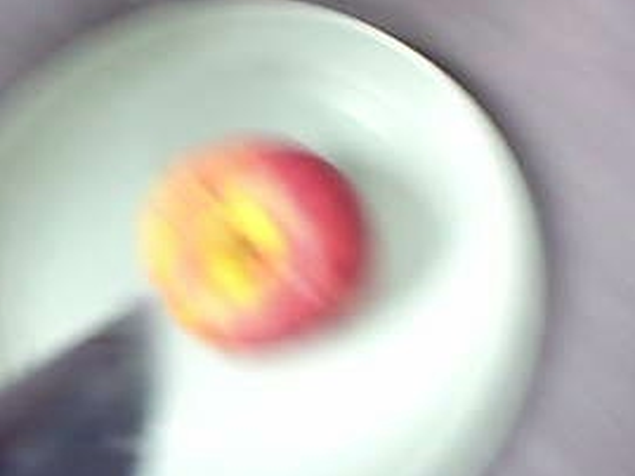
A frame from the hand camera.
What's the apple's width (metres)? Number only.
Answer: 0.072
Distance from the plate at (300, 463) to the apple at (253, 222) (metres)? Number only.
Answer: 0.086
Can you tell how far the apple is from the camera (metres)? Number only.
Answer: 0.329
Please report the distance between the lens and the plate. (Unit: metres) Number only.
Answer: 0.352
